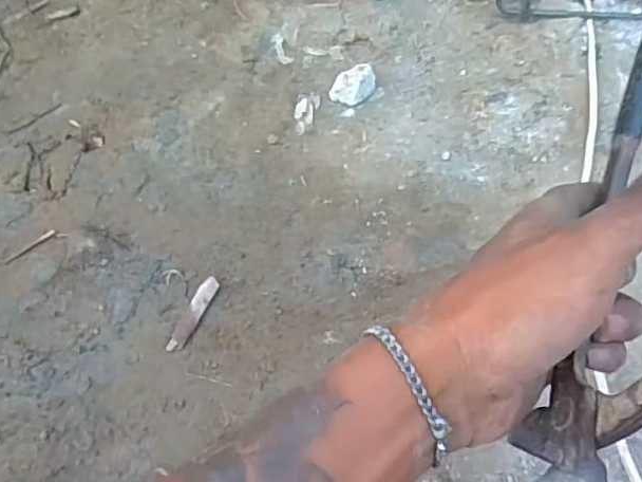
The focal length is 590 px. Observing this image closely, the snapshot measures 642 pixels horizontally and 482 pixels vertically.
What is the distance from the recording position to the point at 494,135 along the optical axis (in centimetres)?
70.8

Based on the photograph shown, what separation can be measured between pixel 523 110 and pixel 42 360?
0.607 metres

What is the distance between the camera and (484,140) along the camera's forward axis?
2.336 ft

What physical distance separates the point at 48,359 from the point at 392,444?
0.536 m

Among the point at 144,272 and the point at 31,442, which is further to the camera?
the point at 144,272

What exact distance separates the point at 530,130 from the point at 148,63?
20.46 inches

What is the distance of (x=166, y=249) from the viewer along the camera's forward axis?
2.262ft

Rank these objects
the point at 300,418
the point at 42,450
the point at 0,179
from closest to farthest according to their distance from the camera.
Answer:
the point at 300,418, the point at 42,450, the point at 0,179

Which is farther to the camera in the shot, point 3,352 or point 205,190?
point 205,190

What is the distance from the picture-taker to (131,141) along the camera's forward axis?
760 mm

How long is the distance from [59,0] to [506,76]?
69.5cm

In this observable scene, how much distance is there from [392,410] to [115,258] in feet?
1.850

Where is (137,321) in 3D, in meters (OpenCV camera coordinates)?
(-0.194, 0.086, 0.644)

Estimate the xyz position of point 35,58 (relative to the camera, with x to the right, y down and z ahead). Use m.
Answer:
(-0.411, -0.263, 0.884)

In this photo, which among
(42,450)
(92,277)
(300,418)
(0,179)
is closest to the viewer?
(300,418)

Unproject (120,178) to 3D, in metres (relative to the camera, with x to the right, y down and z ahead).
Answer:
(-0.240, -0.076, 0.731)

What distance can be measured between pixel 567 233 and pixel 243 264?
1.706ft

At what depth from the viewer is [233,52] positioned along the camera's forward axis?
2.738 ft

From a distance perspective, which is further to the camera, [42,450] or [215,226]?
[215,226]

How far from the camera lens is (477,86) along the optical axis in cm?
76.5

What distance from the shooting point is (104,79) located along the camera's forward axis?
32.68 inches

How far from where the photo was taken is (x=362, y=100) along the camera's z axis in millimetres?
770

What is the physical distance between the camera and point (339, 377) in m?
0.182
